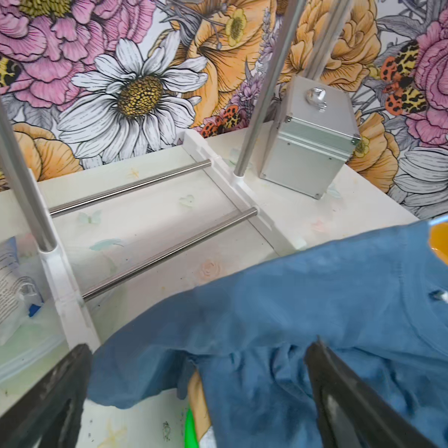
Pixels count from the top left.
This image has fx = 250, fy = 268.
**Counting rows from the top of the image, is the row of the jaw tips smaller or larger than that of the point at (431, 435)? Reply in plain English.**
The row number is smaller for the jaw tips.

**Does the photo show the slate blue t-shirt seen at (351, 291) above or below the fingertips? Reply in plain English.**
The slate blue t-shirt seen at (351, 291) appears above the fingertips in the photo.

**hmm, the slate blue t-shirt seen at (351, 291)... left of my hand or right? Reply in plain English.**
Right, no doubt.

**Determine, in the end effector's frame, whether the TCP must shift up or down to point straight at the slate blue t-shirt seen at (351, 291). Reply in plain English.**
Shift down.

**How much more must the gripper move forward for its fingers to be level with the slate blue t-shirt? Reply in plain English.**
Something like 91 millimeters.

